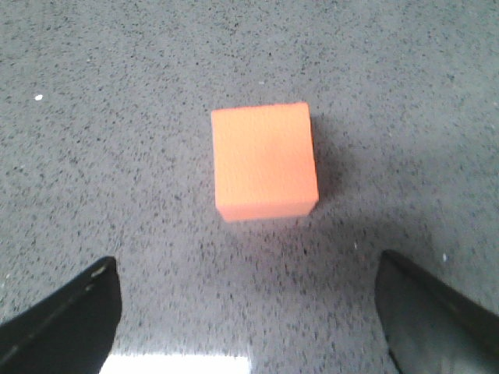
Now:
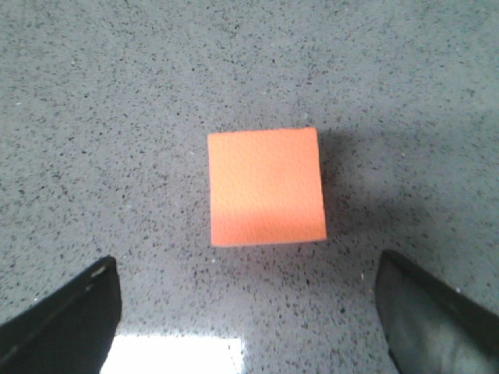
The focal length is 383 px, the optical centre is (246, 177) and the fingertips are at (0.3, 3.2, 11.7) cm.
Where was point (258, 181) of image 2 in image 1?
[256, 150]
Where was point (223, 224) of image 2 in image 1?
[226, 188]
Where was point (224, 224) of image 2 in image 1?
[227, 188]
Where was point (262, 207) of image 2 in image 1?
[260, 172]
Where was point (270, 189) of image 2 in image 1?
[267, 157]
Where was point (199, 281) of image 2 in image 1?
[205, 255]
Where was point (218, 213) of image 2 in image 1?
[221, 180]
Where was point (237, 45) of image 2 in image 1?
[237, 41]
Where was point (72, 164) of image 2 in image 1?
[88, 150]
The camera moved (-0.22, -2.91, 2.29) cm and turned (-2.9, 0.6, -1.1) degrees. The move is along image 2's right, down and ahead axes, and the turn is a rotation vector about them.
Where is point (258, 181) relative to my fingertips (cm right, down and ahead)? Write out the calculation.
Same point in image 1: (256, 150)
Lens distortion: small
With the camera's turn undone = (256, 150) rotated by (2.9, -0.6, 1.1) degrees = (253, 131)
Parallax in y = 131 − 181 = -50 px
Pixels from centre = 131 − 177 = -46 px
Depth = (focal length × move down − pixels from centre × move ahead) / parallax = (383 × (-2.91) − (-46) × 2.29) / (-50) = (-1114.53 − (-105.34)) / (-50) = -1009.19 / (-50) = 20.2 cm
Right of the camera = (x − centre x) × depth / focal length = (258 − 246) × 20.2 / 383 = 0.6 cm
Down from the camera = (y − centre y) × depth / focal length = (181 − 177) × 20.2 / 383 = 0.2 cm
From the fingertips = (right, down, depth) − fingertips = (0.6, 0.2, 20.2) − (0.3, 3.2, 11.7) = (0.3, -3.0, 8.5) cm
If I closed now, would that point be between the fingertips? no
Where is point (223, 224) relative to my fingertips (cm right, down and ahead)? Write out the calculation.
Same point in image 1: (226, 188)
Lens distortion: small
With the camera's turn undone = (226, 188) rotated by (2.9, -0.6, 1.1) degrees = (222, 168)
Parallax in y = 168 − 224 = -56 px
Pixels from centre = 168 − 177 = -9 px
Depth = (focal length × move down − pixels from centre × move ahead) / parallax = (383 × (-2.91) − (-9) × 2.29) / (-56) = (-1114.53 − (-20.61)) / (-56) = -1093.92 / (-56) = 19.5 cm
Right of the camera = (x − centre x) × depth / focal length = (223 − 246) × 19.5 / 383 = -1.2 cm
Down from the camera = (y − centre y) × depth / focal length = (224 − 177) × 19.5 / 383 = 2.4 cm
From the fingertips = (right, down, depth) − fingertips = (-1.2, 2.4, 19.5) − (0.3, 3.2, 11.7) = (-1.5, -0.8, 7.8) cm
If I closed now, would that point be between the fingertips? no
